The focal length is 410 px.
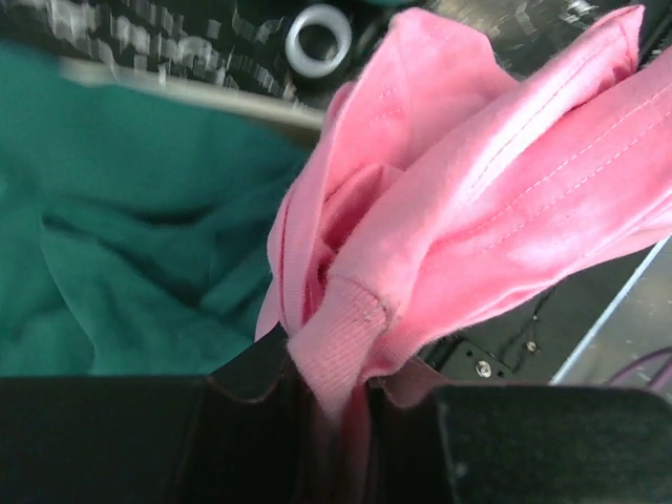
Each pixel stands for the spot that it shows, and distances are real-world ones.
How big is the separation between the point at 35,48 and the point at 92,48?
0.045 meters

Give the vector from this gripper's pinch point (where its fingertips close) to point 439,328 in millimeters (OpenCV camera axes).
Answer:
(24, -3, -59)

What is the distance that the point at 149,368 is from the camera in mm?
243

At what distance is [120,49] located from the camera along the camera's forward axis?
0.339 m

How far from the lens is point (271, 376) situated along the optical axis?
0.255ft

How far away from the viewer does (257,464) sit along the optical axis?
60 mm

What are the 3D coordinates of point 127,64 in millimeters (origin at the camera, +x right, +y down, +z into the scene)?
(-177, -161, 342)

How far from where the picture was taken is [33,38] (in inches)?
13.10

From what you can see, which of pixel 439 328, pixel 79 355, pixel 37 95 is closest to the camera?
pixel 439 328

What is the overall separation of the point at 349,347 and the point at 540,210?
5.8cm

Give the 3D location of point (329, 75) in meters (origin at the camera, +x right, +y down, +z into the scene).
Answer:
(-0.006, -0.138, 0.311)

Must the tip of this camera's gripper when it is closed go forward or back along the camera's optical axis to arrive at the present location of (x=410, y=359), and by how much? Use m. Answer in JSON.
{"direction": "back", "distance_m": 0.060}

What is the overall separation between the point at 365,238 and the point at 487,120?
0.140 feet

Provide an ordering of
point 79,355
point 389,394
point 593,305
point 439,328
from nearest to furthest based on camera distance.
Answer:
point 389,394, point 439,328, point 79,355, point 593,305

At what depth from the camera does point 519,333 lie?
1.329ft

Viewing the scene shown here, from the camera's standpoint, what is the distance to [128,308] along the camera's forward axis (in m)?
0.263

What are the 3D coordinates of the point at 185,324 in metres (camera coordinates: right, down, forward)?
(-0.098, 0.044, 0.263)

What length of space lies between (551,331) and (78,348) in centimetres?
40.7

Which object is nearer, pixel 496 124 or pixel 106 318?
pixel 496 124

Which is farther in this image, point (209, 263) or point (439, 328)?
point (209, 263)

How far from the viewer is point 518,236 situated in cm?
9.8

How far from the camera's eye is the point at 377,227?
0.091 metres

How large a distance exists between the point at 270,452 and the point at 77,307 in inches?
9.79

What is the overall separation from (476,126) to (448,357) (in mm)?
343

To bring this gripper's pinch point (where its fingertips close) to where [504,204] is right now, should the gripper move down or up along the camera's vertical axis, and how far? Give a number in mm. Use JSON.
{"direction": "up", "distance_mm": 32}

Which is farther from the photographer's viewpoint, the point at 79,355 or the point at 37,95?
the point at 79,355

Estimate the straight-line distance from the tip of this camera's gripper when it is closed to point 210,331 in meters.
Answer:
0.141
